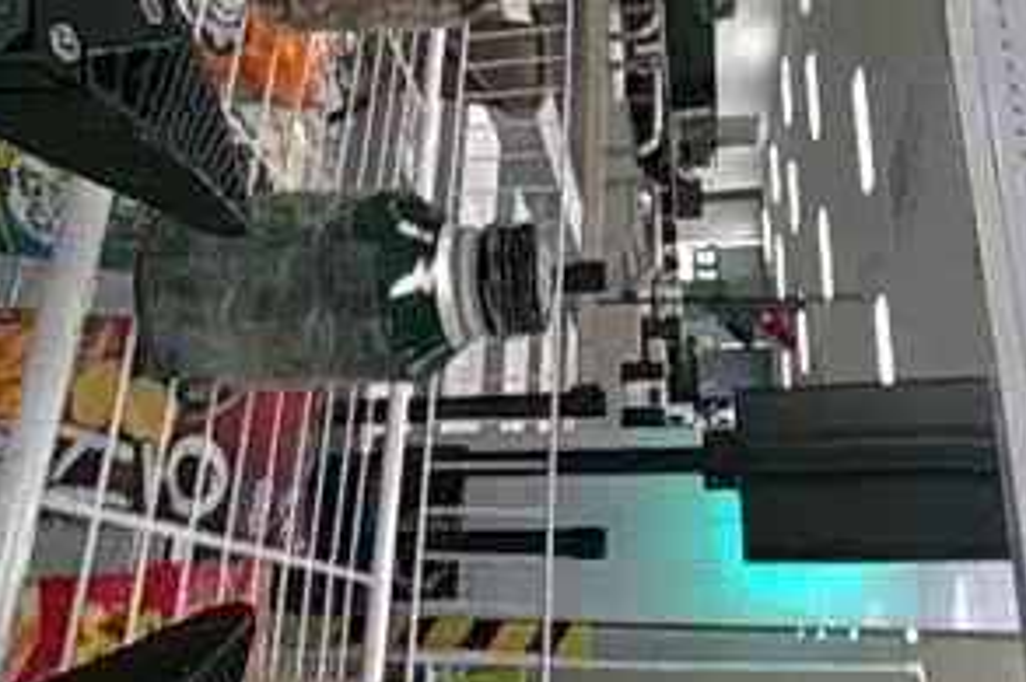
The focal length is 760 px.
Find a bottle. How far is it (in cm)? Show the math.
Pixel: (362, 288)
Opposite edges: (138, 290), (548, 290)
Apparent span = 548 - 138 = 410 px
Actual span ≈ 13.3 cm
Depth = focal length × actual span / apparent span = 760 × 13.3 / 410 = 24.7 cm
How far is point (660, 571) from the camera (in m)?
2.046
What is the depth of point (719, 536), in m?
2.044
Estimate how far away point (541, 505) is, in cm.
218.7
